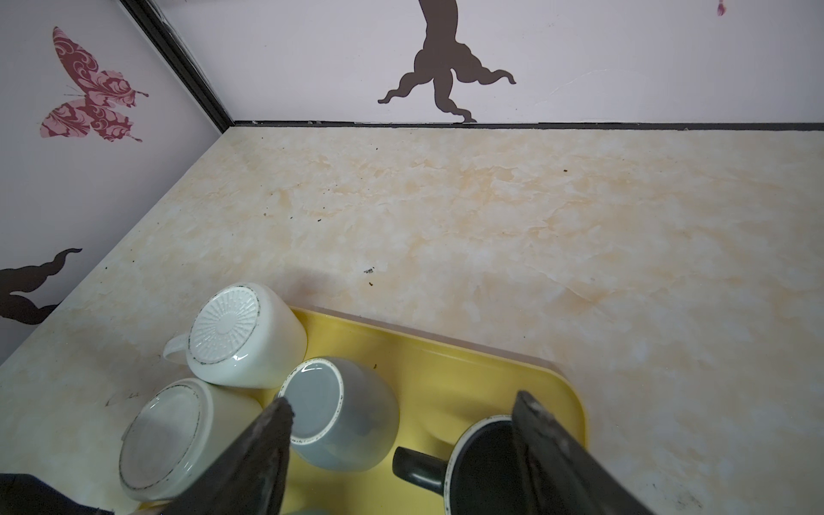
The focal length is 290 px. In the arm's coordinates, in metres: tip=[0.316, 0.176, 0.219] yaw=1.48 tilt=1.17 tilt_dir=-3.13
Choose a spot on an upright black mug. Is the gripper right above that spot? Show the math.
Upright black mug: pixel (482, 468)
Going straight down, the gripper lands at: (443, 455)
Error right in the image ≈ 0.022 m
Error up in the image ≈ -0.007 m
Image right, in the arm's axes = (cos(yaw), sin(yaw)) = (cos(1.48), sin(1.48)) = (0.091, 0.996)
Image up, in the arm's axes = (-sin(yaw), cos(yaw)) = (-0.996, 0.091)
Move = error right × image right + error up × image up = 0.022 × (0.091, 0.996) + (-0.007) × (-0.996, 0.091) = (0.009, 0.021) m
New position = tip + move = (0.316, 0.176) + (0.009, 0.021) = (0.325, 0.197) m
Length of the move = √(0.009² + 0.021²) = 0.023 m
Lined up (within 0.02 m)? 0.023 ≥ 0.02, so no
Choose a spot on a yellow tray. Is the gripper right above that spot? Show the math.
Yellow tray: pixel (445, 357)
Going straight down, the gripper lands at: (443, 455)
Error right in the image ≈ -0.003 m
Error up in the image ≈ 0.088 m
Image right, in the arm's axes = (cos(yaw), sin(yaw)) = (cos(1.48), sin(1.48)) = (0.091, 0.996)
Image up, in the arm's axes = (-sin(yaw), cos(yaw)) = (-0.996, 0.091)
Move = error right × image right + error up × image up = -0.003 × (0.091, 0.996) + 0.088 × (-0.996, 0.091) = (-0.088, 0.005) m
New position = tip + move = (0.316, 0.176) + (-0.088, 0.005) = (0.228, 0.181) m
Length of the move = √((-0.088)² + 0.005²) = 0.088 m
Lined up (within 0.02 m)? 0.088 ≥ 0.02, so no
